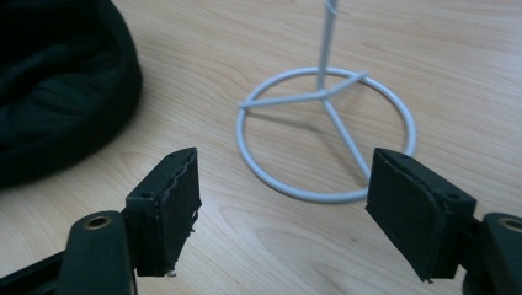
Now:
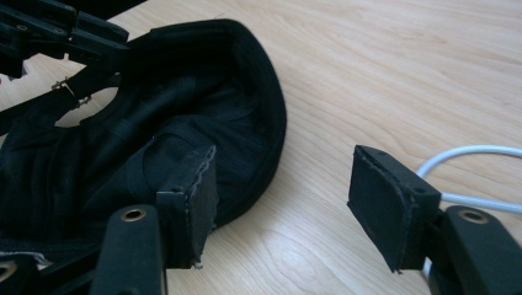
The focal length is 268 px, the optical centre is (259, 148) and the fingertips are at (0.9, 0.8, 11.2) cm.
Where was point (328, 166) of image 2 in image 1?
[186, 101]
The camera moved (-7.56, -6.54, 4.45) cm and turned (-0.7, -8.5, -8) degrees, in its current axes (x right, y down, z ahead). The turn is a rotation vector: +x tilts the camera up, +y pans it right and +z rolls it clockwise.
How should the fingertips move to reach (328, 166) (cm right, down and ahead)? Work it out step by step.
Match in image 1: (186, 101)
Lens distortion: small
With the camera's turn undone = (186, 101) rotated by (0.7, 8.5, 8) degrees = (234, 92)
Parallax in x = 234 - 328 = -94 px
Pixels from centre = 234 - 259 = -25 px
Depth = (focal length * move right - pixels from centre * move ahead) / parallax = (268 * (-7.56) - (-25) * 4.45) / (-94) = (-2026.08 - (-111.25)) / (-94) = -1914.83 / (-94) = 20.4 cm
Right of the camera = (x - centre x) * depth / focal length = (328 - 259) * 20.4 / 268 = 5.3 cm
Down from the camera = (y - centre y) * depth / focal length = (166 - 148) * 20.4 / 268 = 1.4 cm
Offset = (right, down, depth) - fingertips = (5.3, 1.4, 20.4) - (0.9, 0.8, 11.2) = (4.4, 0.6, 9.2) cm
Between the fingers? no
